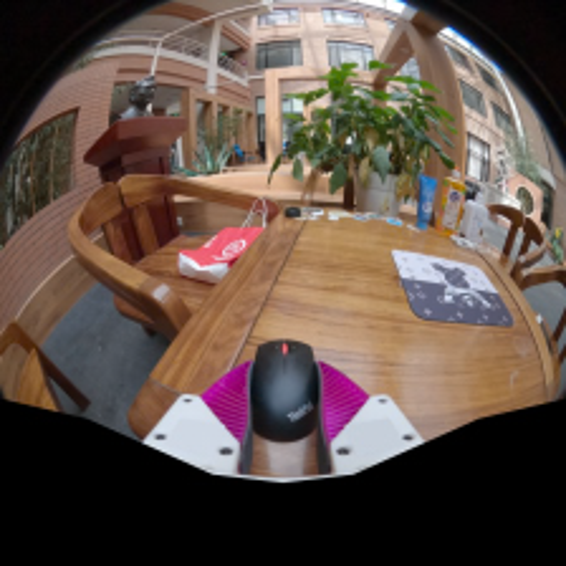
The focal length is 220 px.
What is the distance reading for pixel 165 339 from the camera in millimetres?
926

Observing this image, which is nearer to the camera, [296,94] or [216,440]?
[216,440]

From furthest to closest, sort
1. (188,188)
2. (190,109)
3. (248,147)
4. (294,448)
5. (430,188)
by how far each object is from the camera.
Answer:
(248,147)
(190,109)
(188,188)
(430,188)
(294,448)

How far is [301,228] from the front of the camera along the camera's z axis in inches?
20.17

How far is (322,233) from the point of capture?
1.593 feet

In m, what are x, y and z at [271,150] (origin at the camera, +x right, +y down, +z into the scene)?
(-0.245, -2.755, 4.026)

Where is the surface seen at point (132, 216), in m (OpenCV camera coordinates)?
(-0.624, -0.275, 0.727)

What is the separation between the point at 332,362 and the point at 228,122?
6.958 metres

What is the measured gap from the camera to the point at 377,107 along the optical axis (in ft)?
2.420

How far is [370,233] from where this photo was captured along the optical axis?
492 mm

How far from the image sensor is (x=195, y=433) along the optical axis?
7.0 centimetres

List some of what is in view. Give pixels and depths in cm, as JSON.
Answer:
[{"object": "long wooden table", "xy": [317, 284], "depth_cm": 32.5}, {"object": "black mouse", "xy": [284, 387], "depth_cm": 12.5}, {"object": "potted green plant", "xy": [370, 127], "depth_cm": 76.9}, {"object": "wooden armchair", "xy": [140, 241], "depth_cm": 78.6}]

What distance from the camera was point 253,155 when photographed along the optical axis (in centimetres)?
597.5

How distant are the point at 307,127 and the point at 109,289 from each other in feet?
3.739

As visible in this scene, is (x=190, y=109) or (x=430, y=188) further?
(x=190, y=109)

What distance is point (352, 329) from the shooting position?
0.813ft

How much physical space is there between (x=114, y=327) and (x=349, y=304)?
1.277 m

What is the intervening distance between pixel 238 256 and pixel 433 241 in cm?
55.1
